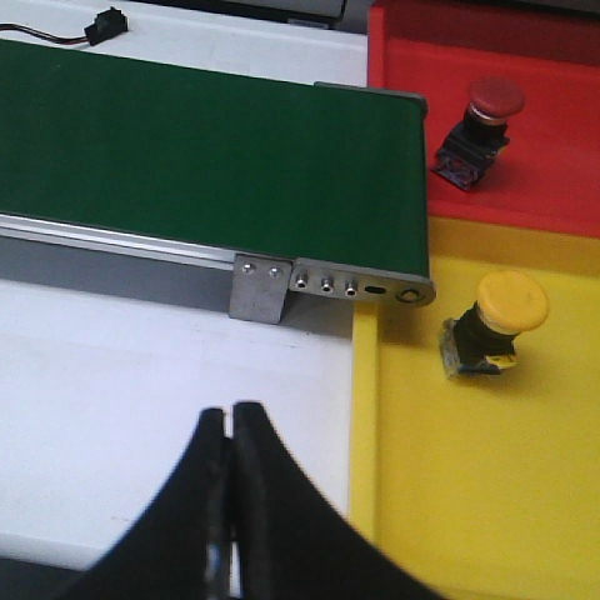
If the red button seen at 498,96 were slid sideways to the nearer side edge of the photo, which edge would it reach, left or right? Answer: Right
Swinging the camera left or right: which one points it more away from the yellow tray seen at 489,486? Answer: Left
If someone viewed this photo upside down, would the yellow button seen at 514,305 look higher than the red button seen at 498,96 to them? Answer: Yes
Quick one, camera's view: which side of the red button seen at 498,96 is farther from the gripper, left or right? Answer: Right
